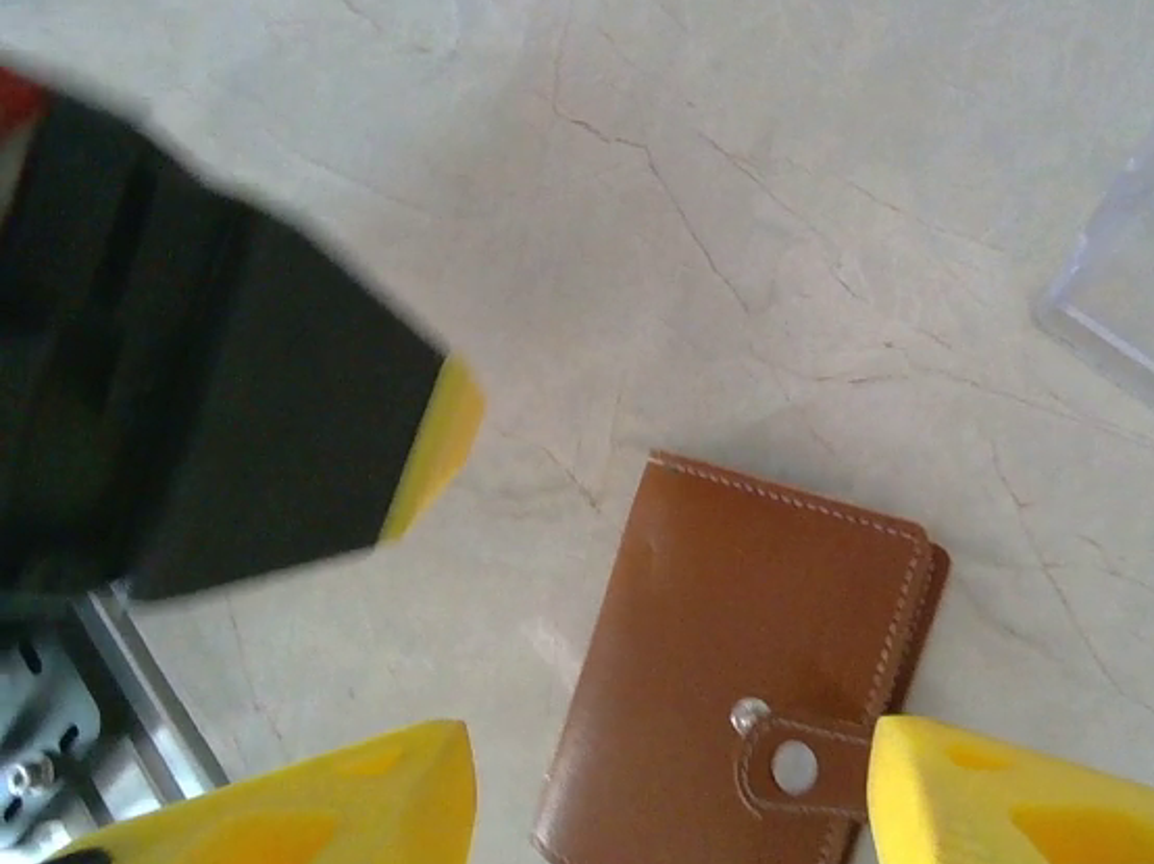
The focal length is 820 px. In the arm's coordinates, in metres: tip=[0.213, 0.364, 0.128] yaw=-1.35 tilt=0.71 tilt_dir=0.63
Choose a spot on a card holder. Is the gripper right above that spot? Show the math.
Card holder: pixel (730, 679)
Going straight down, the gripper lands at: (805, 683)
Offset right in the image ≈ -0.017 m
Offset up in the image ≈ 0.001 m
Image right, in the arm's axes = (cos(yaw), sin(yaw)) = (cos(-1.35), sin(-1.35)) = (0.219, -0.976)
Image up, in the arm's axes = (-sin(yaw), cos(yaw)) = (0.976, 0.219)
Move = offset right × image right + offset up × image up = -0.017 × (0.219, -0.976) + 0.001 × (0.976, 0.219) = (-0.003, 0.017) m
Goal = tip + move = (0.213, 0.364) + (-0.003, 0.017) = (0.210, 0.381) m
Distance to move = √((-0.003)² + 0.017²) = 0.017 m
Lined up (within 0.02 m)? 0.017 < 0.02, so yes
